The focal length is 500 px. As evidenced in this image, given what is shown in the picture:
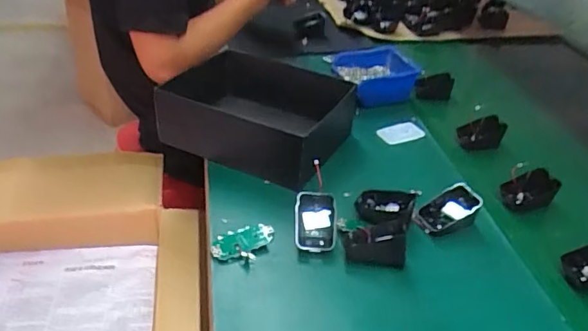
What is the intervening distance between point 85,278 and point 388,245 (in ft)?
1.606

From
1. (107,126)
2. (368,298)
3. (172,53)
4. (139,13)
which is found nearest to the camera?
(368,298)

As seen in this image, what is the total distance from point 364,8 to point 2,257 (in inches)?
33.43

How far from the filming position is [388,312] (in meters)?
0.496

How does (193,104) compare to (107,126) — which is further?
(107,126)

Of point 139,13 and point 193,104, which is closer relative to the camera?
point 193,104

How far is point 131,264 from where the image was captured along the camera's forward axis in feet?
2.583

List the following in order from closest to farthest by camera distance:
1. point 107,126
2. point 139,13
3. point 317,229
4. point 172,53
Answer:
point 317,229
point 139,13
point 172,53
point 107,126

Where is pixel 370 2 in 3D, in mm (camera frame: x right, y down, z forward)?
(170, -358, 1102)

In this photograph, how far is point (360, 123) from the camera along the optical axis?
800 millimetres

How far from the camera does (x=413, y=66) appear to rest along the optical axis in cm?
79.8

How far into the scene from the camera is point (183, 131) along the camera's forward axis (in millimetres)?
663

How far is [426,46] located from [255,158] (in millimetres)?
564

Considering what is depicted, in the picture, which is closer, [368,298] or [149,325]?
[368,298]

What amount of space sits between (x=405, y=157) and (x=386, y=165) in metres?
0.031

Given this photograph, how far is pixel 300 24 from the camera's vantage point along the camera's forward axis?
105.5cm

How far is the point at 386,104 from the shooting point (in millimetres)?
831

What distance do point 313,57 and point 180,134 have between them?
0.381m

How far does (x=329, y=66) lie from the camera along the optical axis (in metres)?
0.945

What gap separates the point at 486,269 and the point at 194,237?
1.444ft

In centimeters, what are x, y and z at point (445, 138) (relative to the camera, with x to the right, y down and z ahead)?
(27.3, -4.9, 89.9)

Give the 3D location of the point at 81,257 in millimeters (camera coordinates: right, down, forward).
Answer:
(-338, 147, 793)

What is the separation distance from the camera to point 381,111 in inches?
32.81
